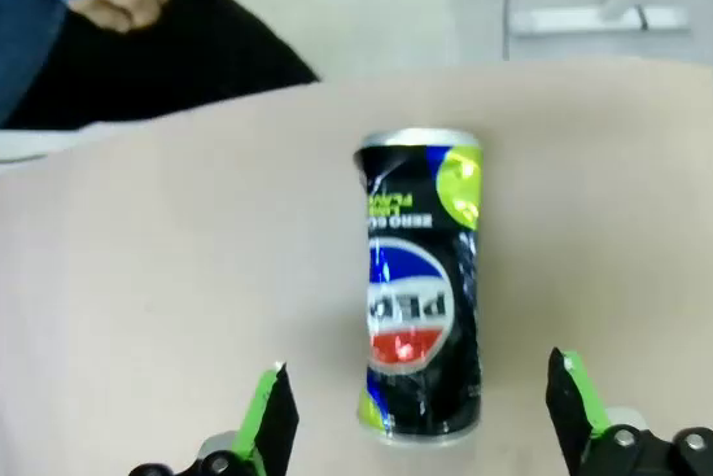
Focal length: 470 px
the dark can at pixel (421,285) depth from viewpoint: 16 cm
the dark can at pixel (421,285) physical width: 4 cm
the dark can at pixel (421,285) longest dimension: 11 cm
